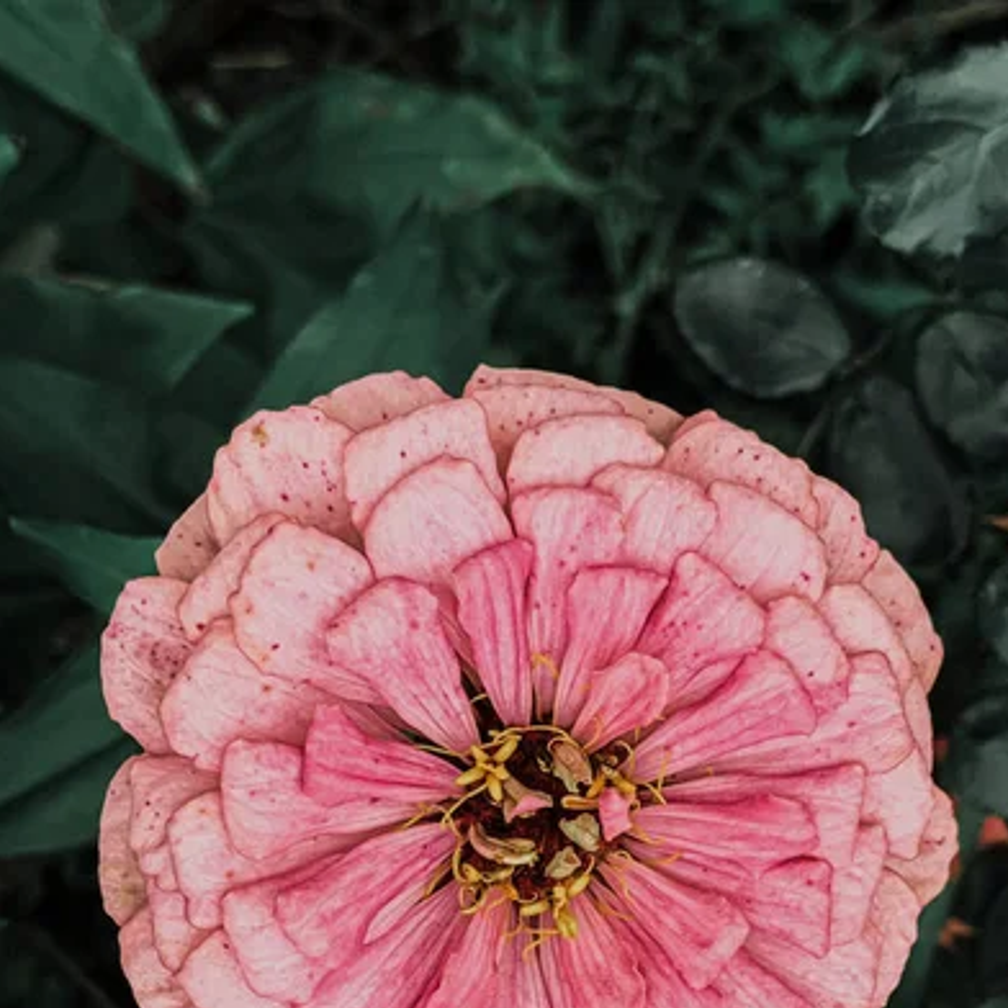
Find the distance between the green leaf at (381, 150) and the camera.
38.7 cm
